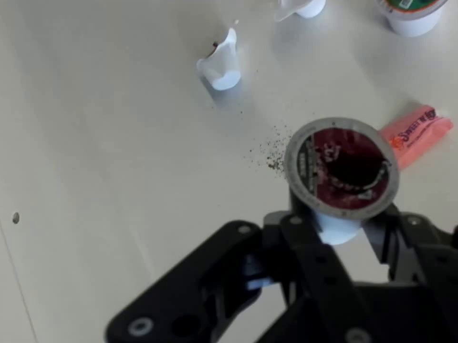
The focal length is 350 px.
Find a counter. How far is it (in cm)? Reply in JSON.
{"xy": [105, 152], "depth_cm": 37.1}
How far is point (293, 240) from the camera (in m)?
0.113
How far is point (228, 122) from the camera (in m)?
0.315
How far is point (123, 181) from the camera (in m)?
0.360
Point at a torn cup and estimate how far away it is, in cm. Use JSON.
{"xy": [221, 67], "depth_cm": 29.6}
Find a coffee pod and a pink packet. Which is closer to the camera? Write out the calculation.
Coffee pod: at (341, 175), depth: about 14.7 cm
Pink packet: at (417, 136), depth: about 24.8 cm
Depths: 14.7 < 24.8
Answer: coffee pod
